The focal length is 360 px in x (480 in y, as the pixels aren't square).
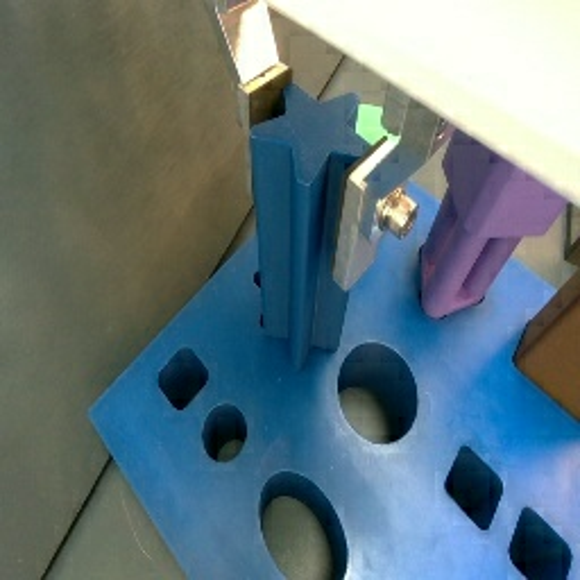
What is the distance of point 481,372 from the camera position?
19.7 centimetres

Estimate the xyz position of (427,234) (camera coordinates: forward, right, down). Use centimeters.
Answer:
(23.7, 9.7, -2.9)

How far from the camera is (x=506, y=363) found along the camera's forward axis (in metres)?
0.199

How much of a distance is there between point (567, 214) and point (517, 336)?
0.577 ft

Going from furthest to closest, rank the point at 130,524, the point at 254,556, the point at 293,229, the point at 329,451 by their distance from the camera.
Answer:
the point at 130,524, the point at 329,451, the point at 254,556, the point at 293,229

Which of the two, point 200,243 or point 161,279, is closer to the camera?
point 161,279

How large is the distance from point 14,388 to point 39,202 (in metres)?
0.076

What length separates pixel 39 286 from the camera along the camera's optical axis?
193mm

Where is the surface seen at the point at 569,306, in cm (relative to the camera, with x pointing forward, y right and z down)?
(16.4, 13.4, 0.5)

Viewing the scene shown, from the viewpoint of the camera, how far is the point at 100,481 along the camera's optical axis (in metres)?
0.215

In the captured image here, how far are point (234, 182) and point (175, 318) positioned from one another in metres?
0.116

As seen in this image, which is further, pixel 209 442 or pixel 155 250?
pixel 155 250

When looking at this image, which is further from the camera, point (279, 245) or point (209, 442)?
point (209, 442)

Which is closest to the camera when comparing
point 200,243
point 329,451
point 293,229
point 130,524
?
point 293,229

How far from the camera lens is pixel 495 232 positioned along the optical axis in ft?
0.510

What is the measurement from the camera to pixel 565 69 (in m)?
0.061

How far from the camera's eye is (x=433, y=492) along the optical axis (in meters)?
0.170

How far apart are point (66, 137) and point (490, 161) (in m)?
0.221

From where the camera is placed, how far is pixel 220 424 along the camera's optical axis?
7.88 inches

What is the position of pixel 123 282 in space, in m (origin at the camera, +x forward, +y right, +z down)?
(0.225, -0.101, -0.005)

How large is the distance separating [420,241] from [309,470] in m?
0.135

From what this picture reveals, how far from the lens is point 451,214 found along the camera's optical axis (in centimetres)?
19.0
